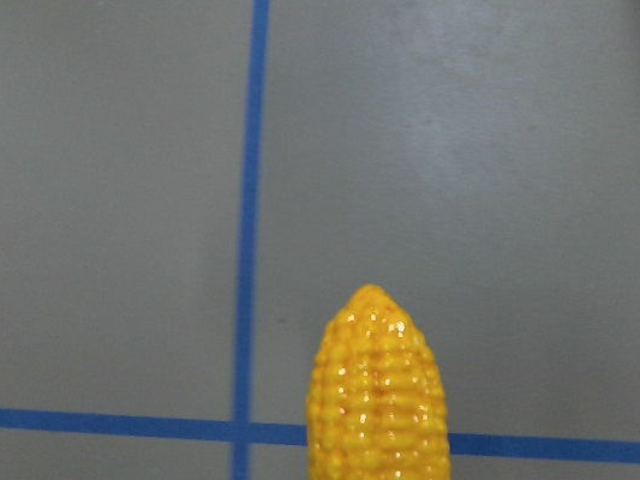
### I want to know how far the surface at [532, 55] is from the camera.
11.6in

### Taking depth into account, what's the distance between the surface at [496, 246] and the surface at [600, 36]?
5.1in

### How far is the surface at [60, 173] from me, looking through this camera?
12.3in

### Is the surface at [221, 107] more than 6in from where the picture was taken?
Yes

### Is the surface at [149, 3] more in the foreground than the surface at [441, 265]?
No

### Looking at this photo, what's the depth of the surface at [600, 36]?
11.5in

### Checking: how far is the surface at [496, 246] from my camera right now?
10.8in

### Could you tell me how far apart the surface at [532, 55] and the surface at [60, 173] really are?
10.5in

